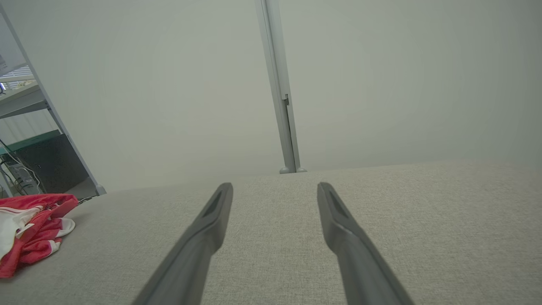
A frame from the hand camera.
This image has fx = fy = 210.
(1) what is distance between the surface at column 47, row 144 and the surface at column 435, row 14
Answer in metres. Use a full sentence.
Solution: In the real scene, the surface at column 47, row 144 and the surface at column 435, row 14 are separated by 2.271 metres, point to point.
(2) If I'm looking through this camera, how far away is the surface at column 170, row 231? Answer in metres. Use a full sentence.
Solution: The camera sees the surface at column 170, row 231 at a depth of 0.331 metres.
(3) Now determine: the surface at column 149, row 122 or the surface at column 435, row 14, which is farther from the camera? Use a full sentence.
Solution: Of the surface at column 149, row 122 and the surface at column 435, row 14, the one sitting further away is the surface at column 149, row 122.
(4) For the surface at column 255, row 266 and the surface at column 47, row 144, which is farther from the camera? Use a full sentence.
Solution: In terms of distance to the camera, between the surface at column 255, row 266 and the surface at column 47, row 144 the larger belongs to the surface at column 47, row 144.
(5) depth from camera for the surface at column 476, row 167
Answer in metres. Use a full sentence.
Solution: From where the picture was taken, the surface at column 476, row 167 is about 0.360 metres away.
(6) Camera-to-surface at column 353, row 95 range? Answer in metres. Use a full sentence.
Solution: Along the camera's viewing axis, the surface at column 353, row 95 is 0.612 metres out.
